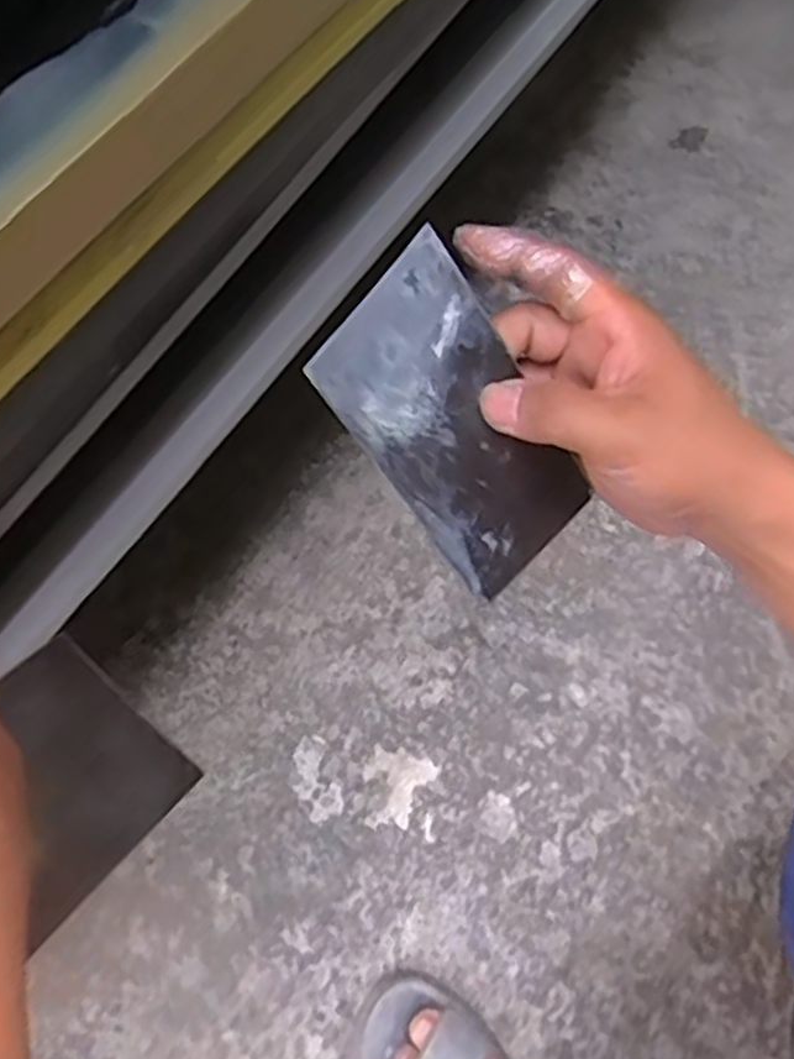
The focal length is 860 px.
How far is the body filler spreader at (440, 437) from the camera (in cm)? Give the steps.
Edges: (364, 298), (550, 542)
Physical size ≈ 12.3 cm
Apparent size = √((550 - 364)² + (542 - 298)²) = 307 px
Depth = focal length · physical size / apparent size = 860 · 12.3 / 307 = 34.5 cm
